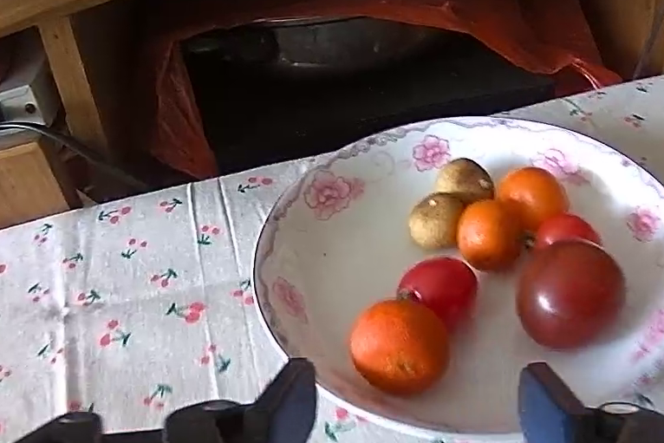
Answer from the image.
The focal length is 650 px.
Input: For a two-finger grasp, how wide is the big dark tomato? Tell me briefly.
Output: Something like 0.043m.
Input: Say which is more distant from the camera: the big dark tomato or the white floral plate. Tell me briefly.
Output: The white floral plate is the more distant one.
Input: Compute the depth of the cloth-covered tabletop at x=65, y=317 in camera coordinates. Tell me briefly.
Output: Close to 0.275m.
